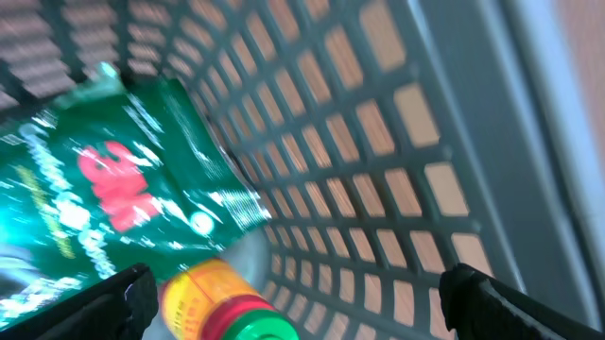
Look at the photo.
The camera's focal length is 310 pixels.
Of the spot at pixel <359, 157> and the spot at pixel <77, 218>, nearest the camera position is the spot at pixel <359, 157>.
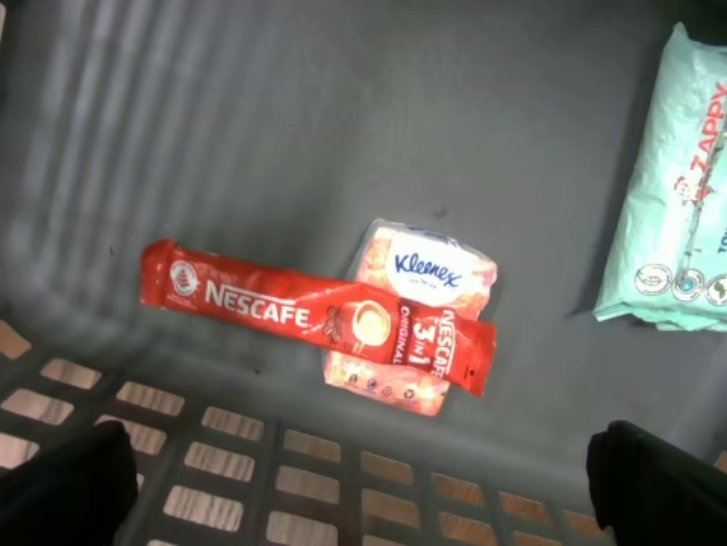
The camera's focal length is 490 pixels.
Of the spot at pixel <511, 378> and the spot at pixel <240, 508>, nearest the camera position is the spot at pixel <240, 508>.
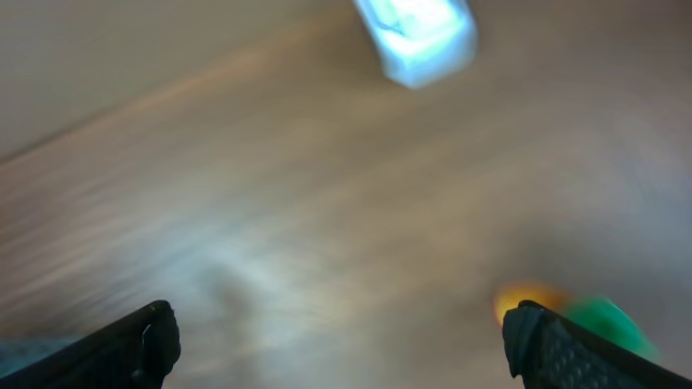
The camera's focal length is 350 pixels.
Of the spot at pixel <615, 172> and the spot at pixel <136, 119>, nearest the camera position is the spot at pixel <615, 172>.
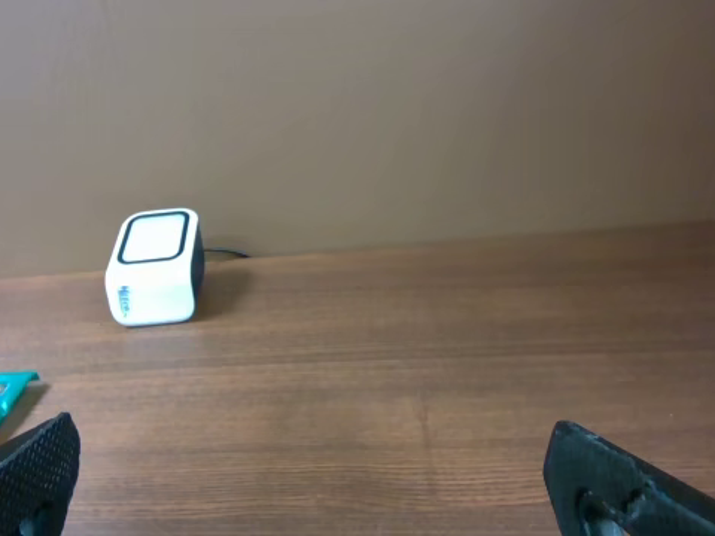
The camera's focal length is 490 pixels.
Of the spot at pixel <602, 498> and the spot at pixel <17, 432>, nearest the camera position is the spot at pixel <602, 498>.
